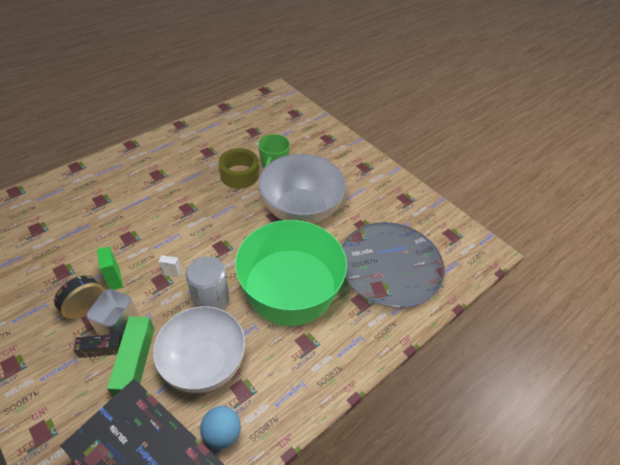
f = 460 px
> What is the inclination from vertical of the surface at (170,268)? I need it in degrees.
about 0 deg
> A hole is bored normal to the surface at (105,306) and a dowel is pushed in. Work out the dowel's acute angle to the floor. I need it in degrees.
about 0 deg
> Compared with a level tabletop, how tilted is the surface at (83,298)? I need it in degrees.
about 90 deg
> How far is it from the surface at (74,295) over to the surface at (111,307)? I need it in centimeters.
about 8.3 centimeters
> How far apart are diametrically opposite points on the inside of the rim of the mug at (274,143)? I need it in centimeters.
about 7.7 centimeters
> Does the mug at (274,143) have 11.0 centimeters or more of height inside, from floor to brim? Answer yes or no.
no
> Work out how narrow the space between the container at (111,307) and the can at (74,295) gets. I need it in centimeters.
about 2.1 centimeters
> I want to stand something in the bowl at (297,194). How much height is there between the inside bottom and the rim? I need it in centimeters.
about 7.9 centimeters
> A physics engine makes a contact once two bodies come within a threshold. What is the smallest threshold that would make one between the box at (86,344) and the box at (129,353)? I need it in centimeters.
about 0.8 centimeters
